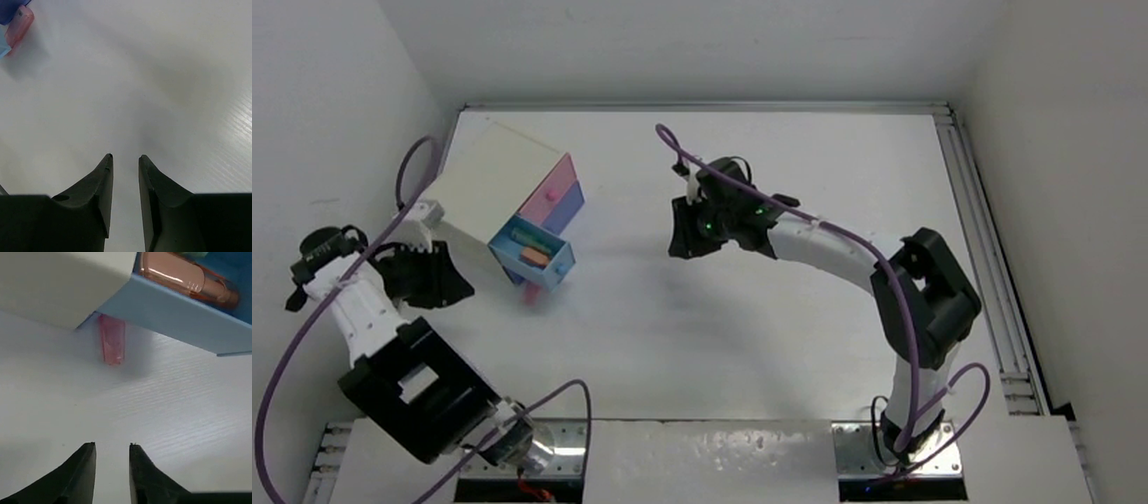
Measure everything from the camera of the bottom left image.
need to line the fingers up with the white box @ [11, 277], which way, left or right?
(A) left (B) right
(A)

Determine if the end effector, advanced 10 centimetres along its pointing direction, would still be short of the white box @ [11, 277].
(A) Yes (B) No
(B)

